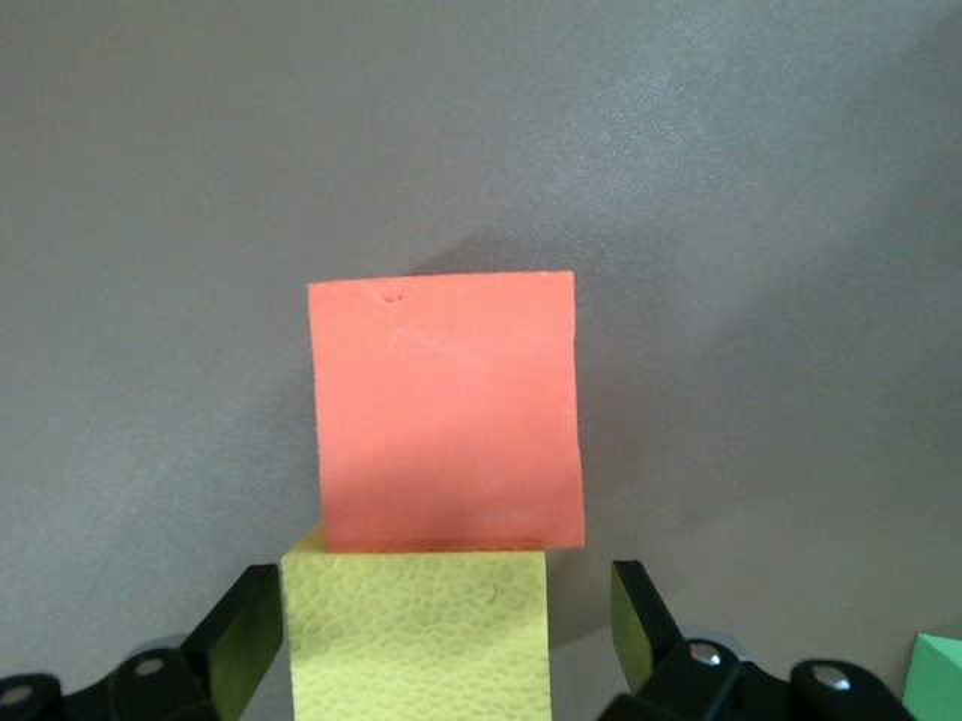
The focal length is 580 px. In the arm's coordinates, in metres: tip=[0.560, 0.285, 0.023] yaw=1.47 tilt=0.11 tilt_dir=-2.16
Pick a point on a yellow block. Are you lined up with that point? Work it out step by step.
Yellow block: at (418, 637)
Spot straight below the gripper: (446, 574)
Gap right in the image: about -0.001 m
Gap up in the image: about 0.000 m
Image right, in the arm's axes = (cos(yaw), sin(yaw)) = (cos(1.47), sin(1.47)) = (0.101, 0.995)
Image up, in the arm's axes = (-sin(yaw), cos(yaw)) = (-0.995, 0.101)
Move = gap right * image right + gap up * image up = -0.001 * (0.101, 0.995) + 0.000 * (-0.995, 0.101) = (0.000, -0.001) m
Goal = tip + move = (0.560, 0.285) + (0.000, -0.001) = (0.560, 0.284) m
Length of the move = sqrt(0.000^2 + (-0.001)^2) = 0.001 m
Lined up (within 0.02 m)? 0.001 < 0.02, so yes
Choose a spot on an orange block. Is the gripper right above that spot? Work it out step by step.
Orange block: at (445, 398)
Spot straight below the gripper: (446, 574)
Gap right in the image: about 0.007 m
Gap up in the image: about 0.054 m
Image right, in the arm's axes = (cos(yaw), sin(yaw)) = (cos(1.47), sin(1.47)) = (0.101, 0.995)
Image up, in the arm's axes = (-sin(yaw), cos(yaw)) = (-0.995, 0.101)
Move = gap right * image right + gap up * image up = 0.007 * (0.101, 0.995) + 0.054 * (-0.995, 0.101) = (-0.053, 0.012) m
Goal = tip + move = (0.560, 0.285) + (-0.053, 0.012) = (0.507, 0.297) m
Length of the move = sqrt((-0.053)^2 + 0.012^2) = 0.054 m
Lined up (within 0.02 m)? 0.054 >= 0.02, so no
